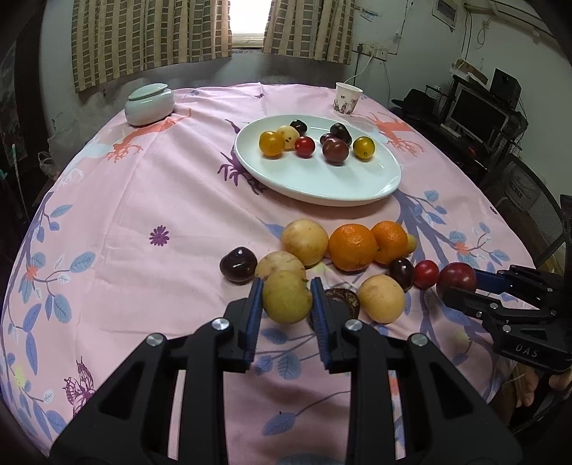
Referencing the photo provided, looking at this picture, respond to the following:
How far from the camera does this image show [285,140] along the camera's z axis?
323 millimetres

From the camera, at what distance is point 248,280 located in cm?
19.4

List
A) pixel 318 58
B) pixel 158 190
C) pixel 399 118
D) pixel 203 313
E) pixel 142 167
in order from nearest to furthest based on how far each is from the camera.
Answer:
1. pixel 203 313
2. pixel 158 190
3. pixel 142 167
4. pixel 399 118
5. pixel 318 58

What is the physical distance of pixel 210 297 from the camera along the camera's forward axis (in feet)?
0.582

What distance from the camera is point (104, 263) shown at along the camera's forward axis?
17.9cm

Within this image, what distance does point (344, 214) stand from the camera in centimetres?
26.4

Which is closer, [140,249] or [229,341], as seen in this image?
[229,341]

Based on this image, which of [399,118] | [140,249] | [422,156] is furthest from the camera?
[399,118]

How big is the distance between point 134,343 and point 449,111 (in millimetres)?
1896

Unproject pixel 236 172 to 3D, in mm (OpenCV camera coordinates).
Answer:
(-66, -72, 284)

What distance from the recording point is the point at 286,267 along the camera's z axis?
16.9 centimetres

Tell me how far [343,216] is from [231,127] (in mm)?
285

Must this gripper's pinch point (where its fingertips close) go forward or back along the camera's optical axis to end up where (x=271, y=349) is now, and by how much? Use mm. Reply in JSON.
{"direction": "forward", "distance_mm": 23}

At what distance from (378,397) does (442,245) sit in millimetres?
282

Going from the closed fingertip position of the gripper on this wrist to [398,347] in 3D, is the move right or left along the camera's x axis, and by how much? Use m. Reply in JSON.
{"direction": "right", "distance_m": 0.042}

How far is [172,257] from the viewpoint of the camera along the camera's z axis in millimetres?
200

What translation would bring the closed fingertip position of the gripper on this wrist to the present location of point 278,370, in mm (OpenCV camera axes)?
(-5, 74, 11)

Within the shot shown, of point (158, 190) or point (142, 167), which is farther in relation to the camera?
point (142, 167)

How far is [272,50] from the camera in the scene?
81.1cm

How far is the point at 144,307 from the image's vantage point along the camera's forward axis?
160 millimetres

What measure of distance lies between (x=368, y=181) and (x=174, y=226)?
0.273m

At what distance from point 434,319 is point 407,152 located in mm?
360

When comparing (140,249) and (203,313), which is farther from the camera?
(140,249)

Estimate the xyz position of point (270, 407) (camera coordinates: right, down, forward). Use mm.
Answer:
(-11, 132, 120)

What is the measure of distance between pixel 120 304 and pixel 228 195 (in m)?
0.178

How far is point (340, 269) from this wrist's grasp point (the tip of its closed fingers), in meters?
0.097

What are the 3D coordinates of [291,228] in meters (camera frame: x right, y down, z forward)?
(0.005, 0.001, 0.204)
